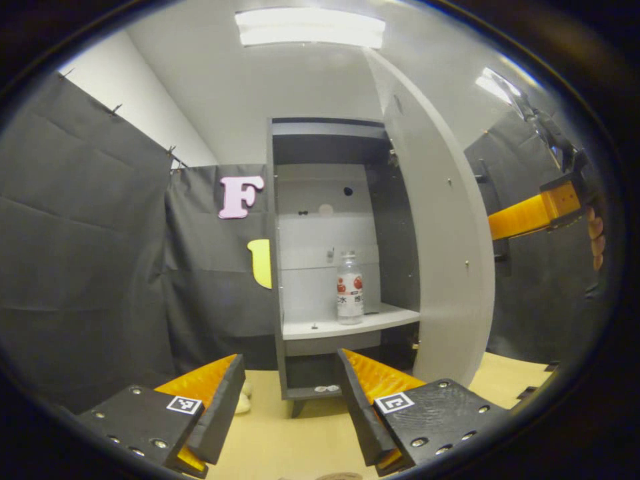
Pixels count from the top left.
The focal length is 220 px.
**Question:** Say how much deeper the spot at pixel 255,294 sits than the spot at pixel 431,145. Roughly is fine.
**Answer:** 66 centimetres

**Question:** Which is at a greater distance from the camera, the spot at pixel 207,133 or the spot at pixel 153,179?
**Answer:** the spot at pixel 207,133

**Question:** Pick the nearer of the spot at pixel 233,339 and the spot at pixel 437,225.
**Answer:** the spot at pixel 437,225

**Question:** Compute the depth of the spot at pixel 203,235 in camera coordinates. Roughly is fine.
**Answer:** 110 centimetres

